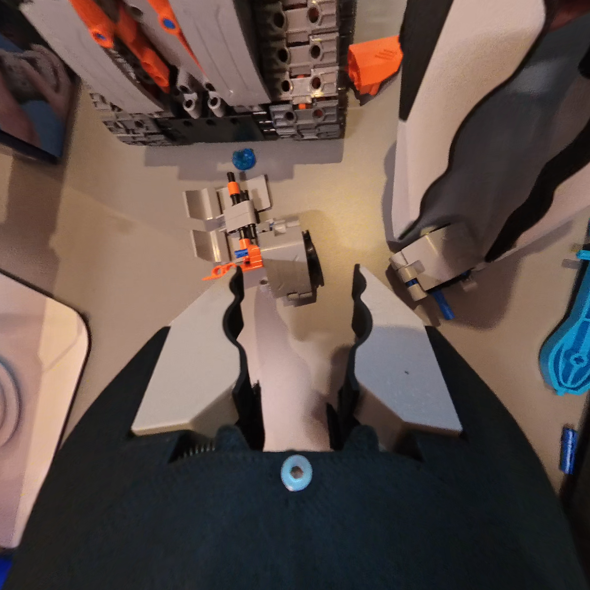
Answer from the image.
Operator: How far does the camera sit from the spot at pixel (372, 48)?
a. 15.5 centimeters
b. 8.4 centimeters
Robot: a
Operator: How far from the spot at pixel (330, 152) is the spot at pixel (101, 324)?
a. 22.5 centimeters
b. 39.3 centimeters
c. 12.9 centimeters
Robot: a
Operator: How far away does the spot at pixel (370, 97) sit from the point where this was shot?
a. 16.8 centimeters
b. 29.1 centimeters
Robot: a
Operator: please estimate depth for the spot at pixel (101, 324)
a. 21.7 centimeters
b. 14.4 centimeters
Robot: a
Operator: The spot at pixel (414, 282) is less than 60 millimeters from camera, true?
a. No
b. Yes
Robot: a
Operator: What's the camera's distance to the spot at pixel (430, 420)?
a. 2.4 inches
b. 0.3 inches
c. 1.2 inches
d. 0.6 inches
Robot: a
